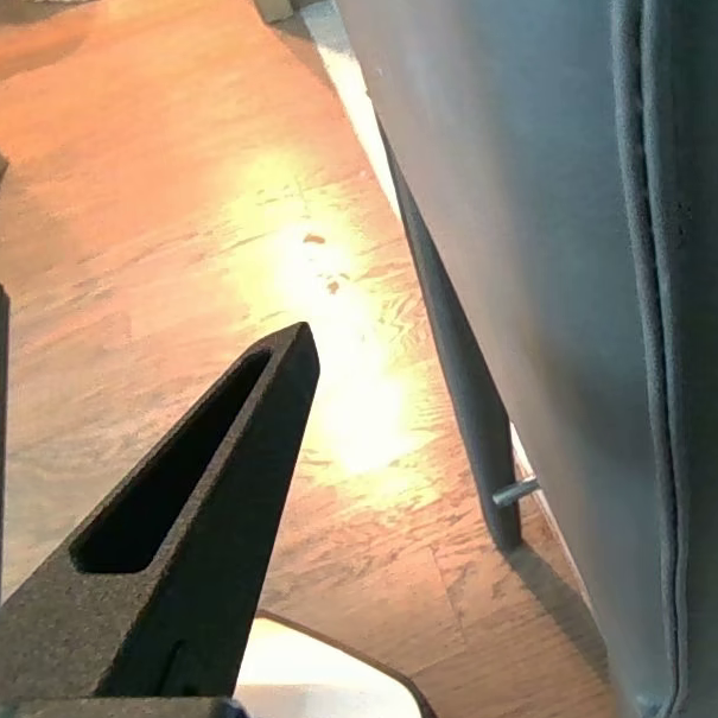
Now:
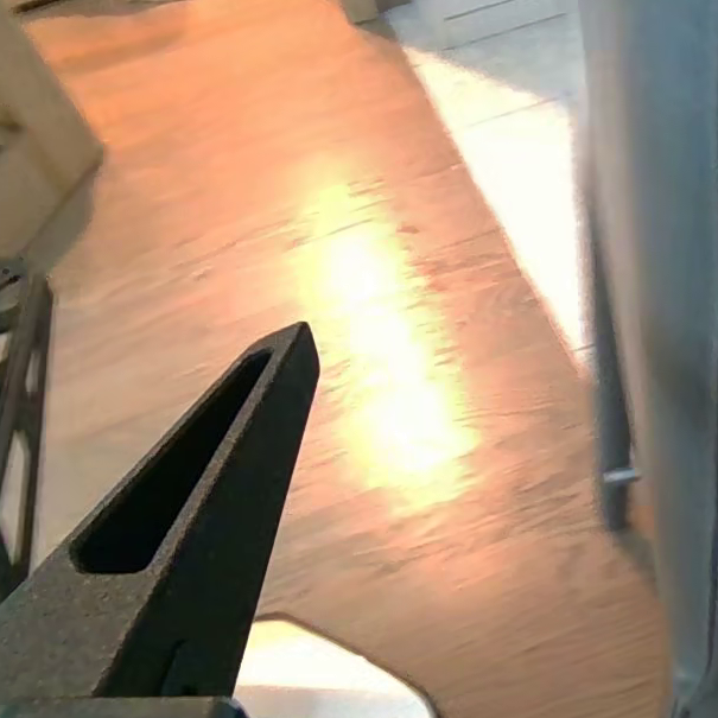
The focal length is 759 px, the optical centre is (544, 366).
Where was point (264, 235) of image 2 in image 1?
[168, 249]
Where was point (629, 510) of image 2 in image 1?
[522, 528]
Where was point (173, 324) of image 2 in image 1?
[73, 346]
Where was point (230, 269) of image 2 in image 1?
[133, 286]
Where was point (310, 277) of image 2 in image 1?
[214, 291]
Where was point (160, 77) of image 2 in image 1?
[69, 84]
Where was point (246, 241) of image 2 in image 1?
[150, 256]
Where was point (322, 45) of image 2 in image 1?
[235, 46]
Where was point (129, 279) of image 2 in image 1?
[29, 299]
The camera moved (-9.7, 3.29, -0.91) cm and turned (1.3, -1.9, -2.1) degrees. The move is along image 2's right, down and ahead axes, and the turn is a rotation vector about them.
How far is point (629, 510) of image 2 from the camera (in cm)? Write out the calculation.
Same point in image 1: (522, 528)
Lens distortion: small
With the camera's turn undone = (522, 528) rotated by (-1.3, 1.9, 2.1) degrees = (541, 546)
Shift in x = 541 - 629 = -88 px
Pixels from centre = 541 - 544 = -3 px
Depth = (focal length × move right - pixels from centre × move ahead) / shift = (759 × (-9.7) - (-3) × (-0.91)) / (-88) = (-7362.3 - 2.73) / (-88) = -7365.03 / (-88) = 83.7 cm
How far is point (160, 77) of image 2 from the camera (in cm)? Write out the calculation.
Same point in image 1: (69, 84)
Lens distortion: too large to triangulate
Depth ≈ 169.0 cm
